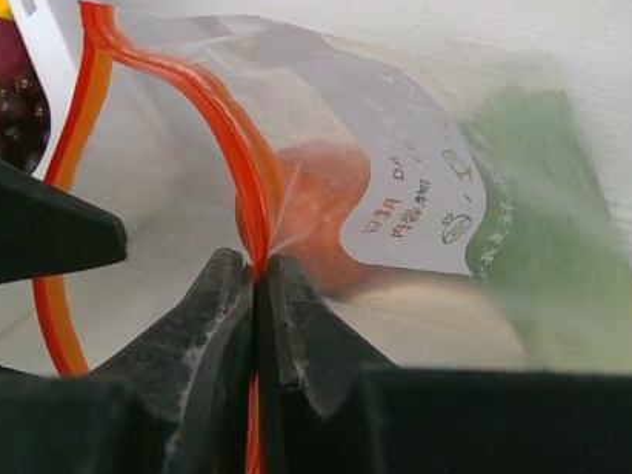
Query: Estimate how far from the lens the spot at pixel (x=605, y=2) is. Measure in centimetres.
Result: 35.8 cm.
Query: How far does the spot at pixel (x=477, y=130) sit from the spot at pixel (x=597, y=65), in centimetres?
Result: It's about 7.0 cm.
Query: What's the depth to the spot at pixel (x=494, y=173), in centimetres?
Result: Its depth is about 36.3 cm.
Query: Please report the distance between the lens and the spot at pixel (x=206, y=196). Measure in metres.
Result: That's 0.432 m.
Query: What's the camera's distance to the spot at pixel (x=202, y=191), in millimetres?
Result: Roughly 431 mm from the viewpoint.
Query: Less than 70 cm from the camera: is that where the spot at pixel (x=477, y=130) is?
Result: yes
